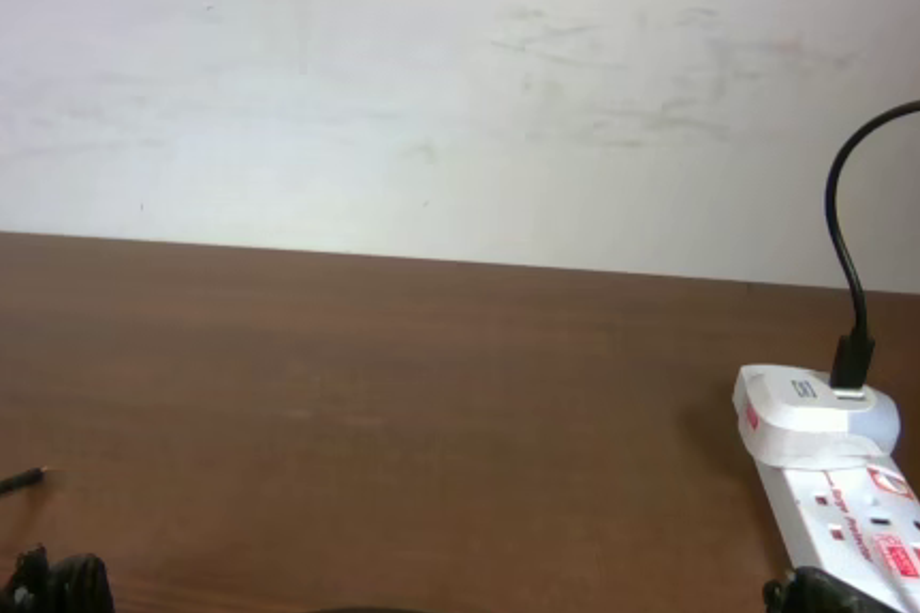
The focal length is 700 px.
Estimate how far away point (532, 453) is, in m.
0.393
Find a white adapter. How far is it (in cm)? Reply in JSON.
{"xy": [820, 432], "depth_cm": 33.4}
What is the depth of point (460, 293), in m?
0.575
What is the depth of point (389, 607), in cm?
29.9
